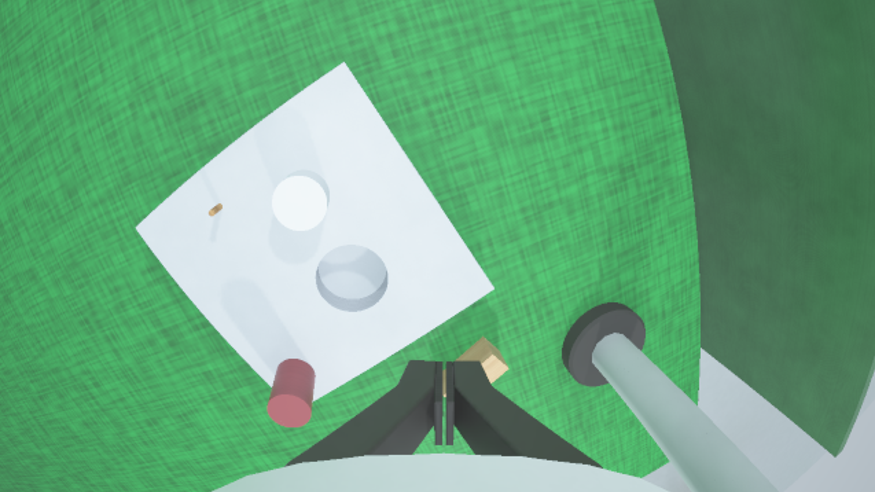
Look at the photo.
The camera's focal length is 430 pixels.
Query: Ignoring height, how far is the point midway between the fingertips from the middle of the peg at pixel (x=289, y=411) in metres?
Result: 0.150
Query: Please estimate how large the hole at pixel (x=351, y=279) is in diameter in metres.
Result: 0.053
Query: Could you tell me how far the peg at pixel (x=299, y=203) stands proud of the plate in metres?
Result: 0.024
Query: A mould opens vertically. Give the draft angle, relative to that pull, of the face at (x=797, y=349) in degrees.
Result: 0
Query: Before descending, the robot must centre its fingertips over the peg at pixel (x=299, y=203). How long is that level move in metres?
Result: 0.068
